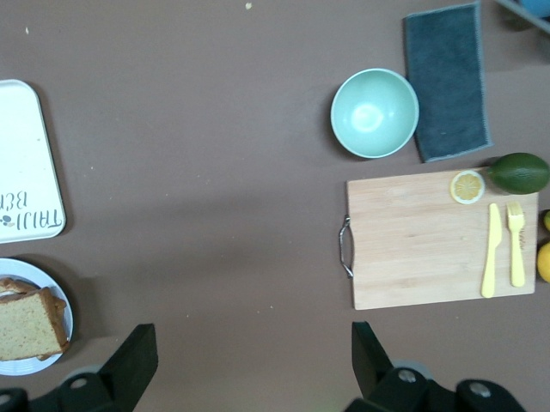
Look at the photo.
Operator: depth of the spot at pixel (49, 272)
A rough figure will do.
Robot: 60 cm
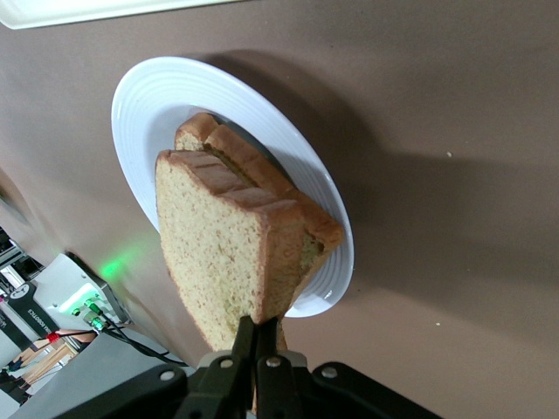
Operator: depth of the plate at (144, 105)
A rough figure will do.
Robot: 24 cm
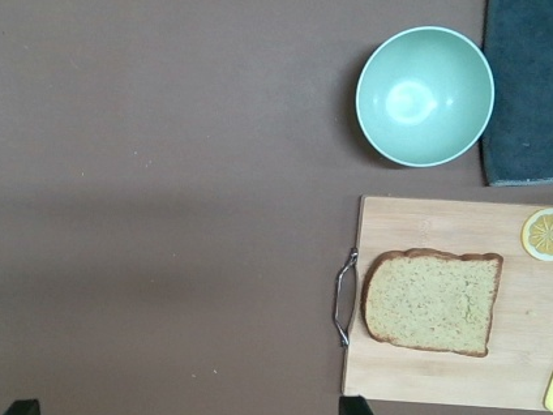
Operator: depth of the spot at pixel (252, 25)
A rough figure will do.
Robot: 54 cm
